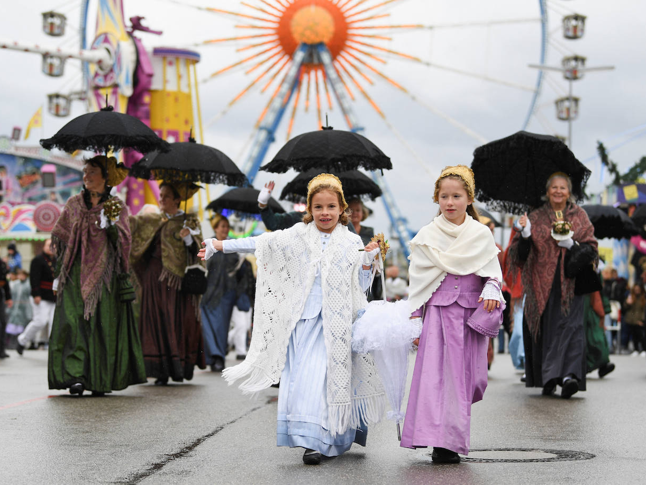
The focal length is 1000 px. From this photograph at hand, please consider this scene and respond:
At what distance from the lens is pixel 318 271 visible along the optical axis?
5692 millimetres

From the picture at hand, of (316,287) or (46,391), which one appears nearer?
(316,287)

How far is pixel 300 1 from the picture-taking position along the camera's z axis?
28.9 metres

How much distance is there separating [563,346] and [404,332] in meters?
3.98

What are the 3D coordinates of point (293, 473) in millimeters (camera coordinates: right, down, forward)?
(-144, 1122, 4858)

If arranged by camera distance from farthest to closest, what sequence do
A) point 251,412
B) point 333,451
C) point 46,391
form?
point 46,391 → point 251,412 → point 333,451

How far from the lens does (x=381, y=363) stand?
560 cm

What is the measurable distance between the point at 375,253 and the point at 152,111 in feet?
89.4

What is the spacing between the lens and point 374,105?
29.5 meters

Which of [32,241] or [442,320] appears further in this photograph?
[32,241]

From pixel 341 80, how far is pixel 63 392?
21.4 metres

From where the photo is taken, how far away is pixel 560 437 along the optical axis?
245 inches

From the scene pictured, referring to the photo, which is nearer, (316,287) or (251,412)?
(316,287)

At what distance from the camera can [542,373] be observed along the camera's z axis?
9207 mm

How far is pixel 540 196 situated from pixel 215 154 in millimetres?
3232

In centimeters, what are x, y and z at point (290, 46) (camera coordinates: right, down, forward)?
(-94, -569, 2904)

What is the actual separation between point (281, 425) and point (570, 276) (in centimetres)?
452

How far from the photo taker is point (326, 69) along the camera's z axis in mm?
28816

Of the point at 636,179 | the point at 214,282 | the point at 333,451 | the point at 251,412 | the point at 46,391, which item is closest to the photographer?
the point at 333,451

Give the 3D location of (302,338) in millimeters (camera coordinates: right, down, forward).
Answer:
(-113, 535, 5604)

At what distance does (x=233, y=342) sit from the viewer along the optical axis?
1789 centimetres

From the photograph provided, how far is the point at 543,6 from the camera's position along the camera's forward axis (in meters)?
28.4

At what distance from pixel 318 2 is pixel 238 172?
19.8 metres
